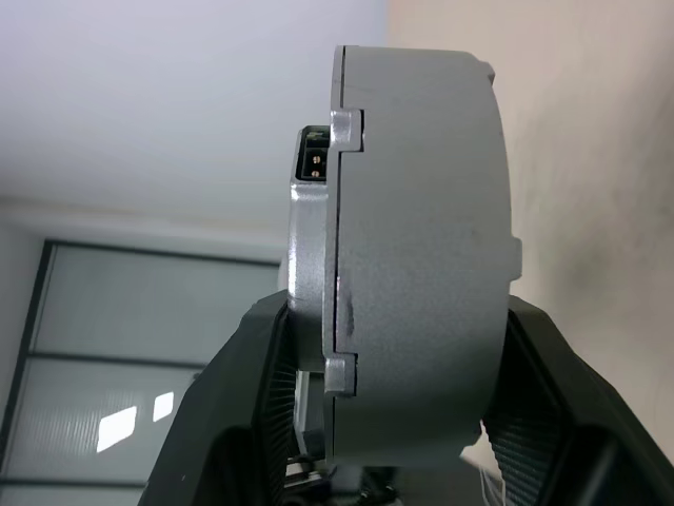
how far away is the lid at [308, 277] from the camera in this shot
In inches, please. 3.2 inches
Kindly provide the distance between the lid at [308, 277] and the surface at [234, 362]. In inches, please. 0.9 inches
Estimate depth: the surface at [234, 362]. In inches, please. 2.7 inches
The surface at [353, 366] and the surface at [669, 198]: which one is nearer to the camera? The surface at [353, 366]
